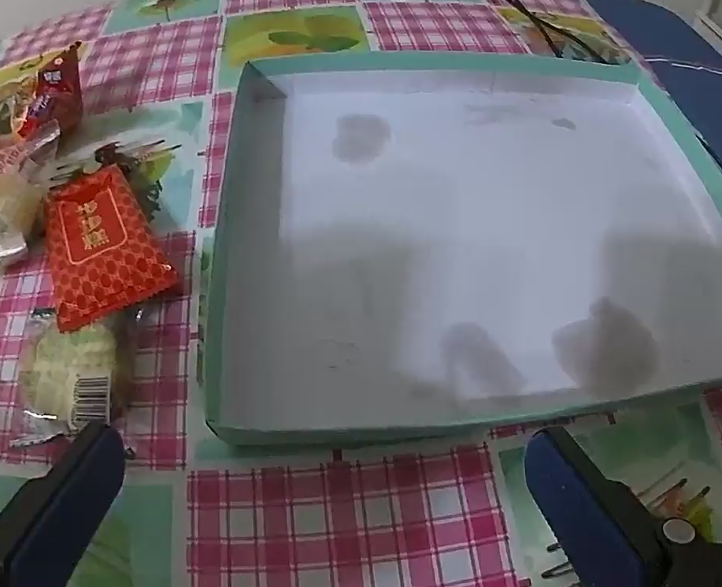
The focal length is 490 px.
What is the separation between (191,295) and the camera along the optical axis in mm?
224

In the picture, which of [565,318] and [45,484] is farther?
[565,318]

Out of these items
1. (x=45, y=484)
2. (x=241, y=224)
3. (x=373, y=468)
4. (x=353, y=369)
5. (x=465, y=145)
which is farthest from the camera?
(x=465, y=145)

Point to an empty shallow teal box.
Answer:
(226, 281)

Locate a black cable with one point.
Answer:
[517, 5]

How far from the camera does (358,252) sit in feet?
0.775

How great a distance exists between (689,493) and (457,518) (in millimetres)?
115

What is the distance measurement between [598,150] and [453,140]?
0.102 m

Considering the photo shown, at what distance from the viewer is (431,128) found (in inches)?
11.31

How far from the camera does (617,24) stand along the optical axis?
406mm

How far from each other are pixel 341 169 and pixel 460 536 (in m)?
0.196

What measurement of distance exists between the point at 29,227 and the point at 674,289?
0.357 meters

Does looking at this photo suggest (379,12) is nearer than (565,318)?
No

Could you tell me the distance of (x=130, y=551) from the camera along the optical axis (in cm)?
15.6

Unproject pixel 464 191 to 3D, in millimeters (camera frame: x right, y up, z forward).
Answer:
(57, 55, 259)

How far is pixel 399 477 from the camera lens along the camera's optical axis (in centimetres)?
18.2

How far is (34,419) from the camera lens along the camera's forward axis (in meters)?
0.184

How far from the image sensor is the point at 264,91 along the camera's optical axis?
0.292 meters

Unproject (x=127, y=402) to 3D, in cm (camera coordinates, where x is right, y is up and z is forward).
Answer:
(-10.2, -4.9, 19.3)
